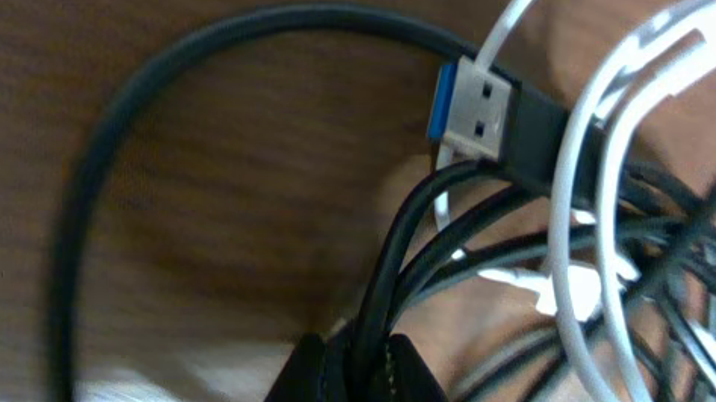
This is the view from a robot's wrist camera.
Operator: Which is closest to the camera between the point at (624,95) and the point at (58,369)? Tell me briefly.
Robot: I'd say the point at (58,369).
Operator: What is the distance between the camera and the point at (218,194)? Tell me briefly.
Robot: 8.9 cm.
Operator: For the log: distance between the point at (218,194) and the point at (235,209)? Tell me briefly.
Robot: About 0.4 cm apart.
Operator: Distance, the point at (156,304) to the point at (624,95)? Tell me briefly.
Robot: Approximately 11.3 cm.
